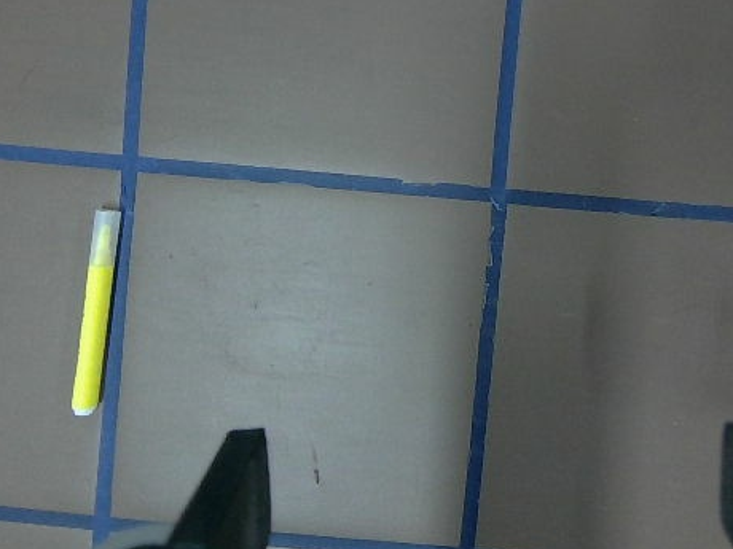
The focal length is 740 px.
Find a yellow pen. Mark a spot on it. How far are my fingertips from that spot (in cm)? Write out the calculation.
Where the fingertips would meet: pixel (490, 440), depth ≈ 16.0 cm
Yellow pen: pixel (93, 314), depth ≈ 47.0 cm
Ahead = object depth − fingertip depth = 47.0 − 16.0 = 31.0 cm
Right of the fingertips ≈ -23.0 cm
Down from the fingertips ≈ 3.2 cm
Distance = √(ahead² + right² + down²) = √(31.0² + (-23.0)² + 3.2²) = 38.7 cm
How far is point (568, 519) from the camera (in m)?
0.485
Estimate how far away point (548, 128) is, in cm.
47.6
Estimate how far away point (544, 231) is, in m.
0.478
